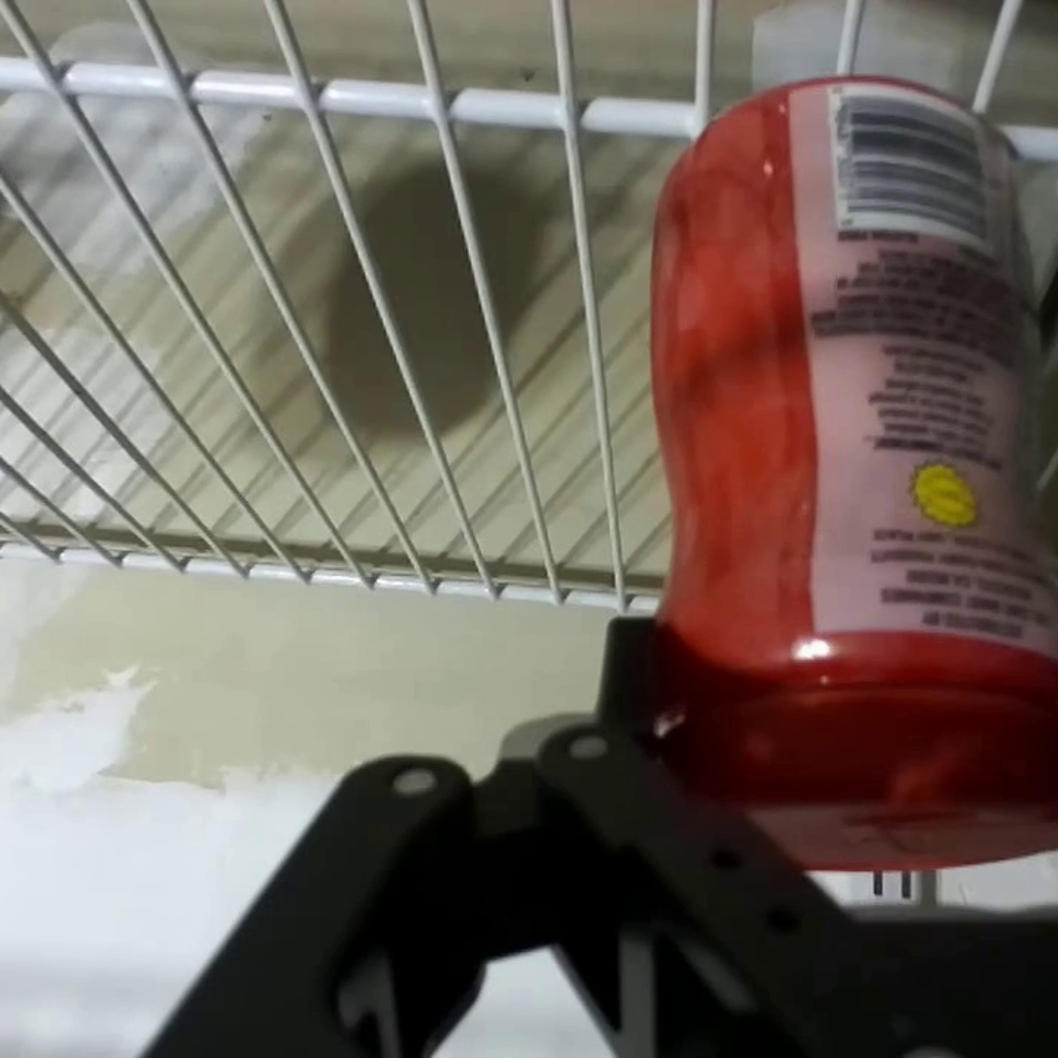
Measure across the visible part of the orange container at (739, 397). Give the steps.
True span: about 5.5 cm
Edge pixels: (665, 476), (1030, 471)
Span in pixels = sqrt((1030 - 665)^2 + (476 - 471)^2) = 365 px
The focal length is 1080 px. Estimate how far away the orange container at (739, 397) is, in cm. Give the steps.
Depth = focal length * true span / span in pixels = 1080 * 5.5 / 365 = 16.3 cm
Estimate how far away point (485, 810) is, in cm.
11.7
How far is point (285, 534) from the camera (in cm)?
39.5
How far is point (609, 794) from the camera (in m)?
0.11
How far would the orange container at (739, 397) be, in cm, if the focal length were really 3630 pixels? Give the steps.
Depth = focal length * true span / span in pixels = 3630 * 5.5 / 365 = 54.7 cm
